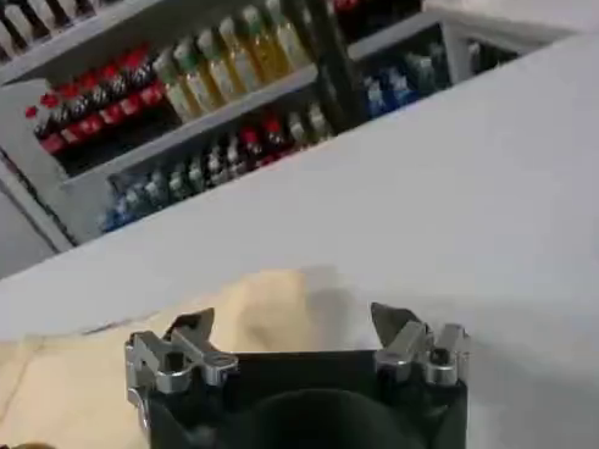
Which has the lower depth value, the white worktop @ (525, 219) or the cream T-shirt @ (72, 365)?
white worktop

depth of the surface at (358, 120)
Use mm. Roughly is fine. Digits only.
1161

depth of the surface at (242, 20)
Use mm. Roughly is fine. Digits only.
1161

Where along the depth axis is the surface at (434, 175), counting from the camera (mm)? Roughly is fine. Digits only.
345

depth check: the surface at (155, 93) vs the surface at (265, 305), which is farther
surface at (155, 93)

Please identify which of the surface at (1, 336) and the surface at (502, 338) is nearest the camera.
surface at (502, 338)

